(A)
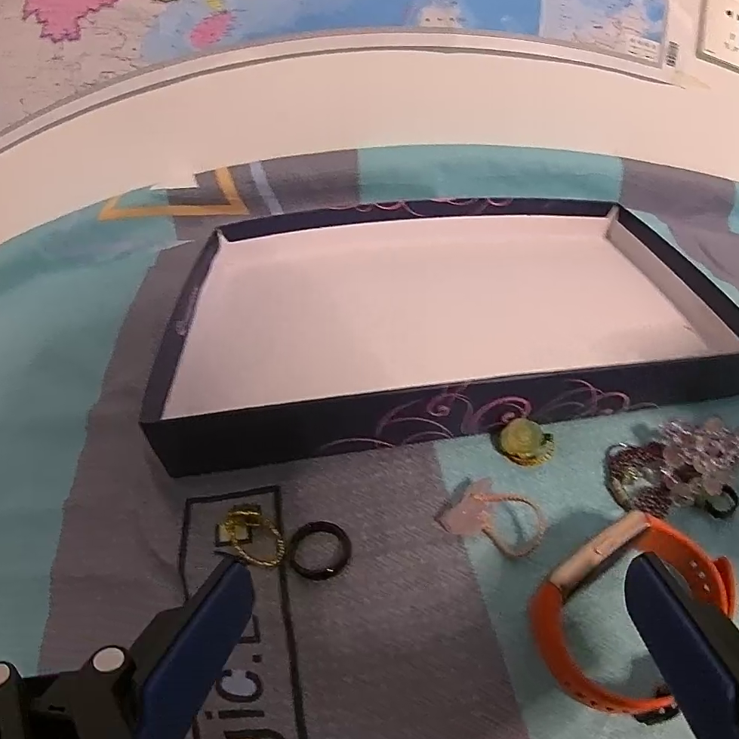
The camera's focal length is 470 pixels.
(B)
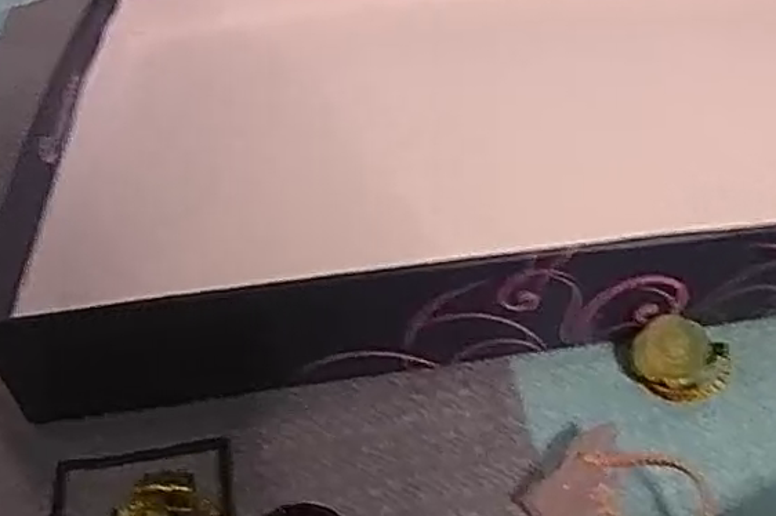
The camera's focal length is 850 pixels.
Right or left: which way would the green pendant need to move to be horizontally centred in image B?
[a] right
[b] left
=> b
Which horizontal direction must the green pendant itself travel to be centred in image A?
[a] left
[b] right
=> a
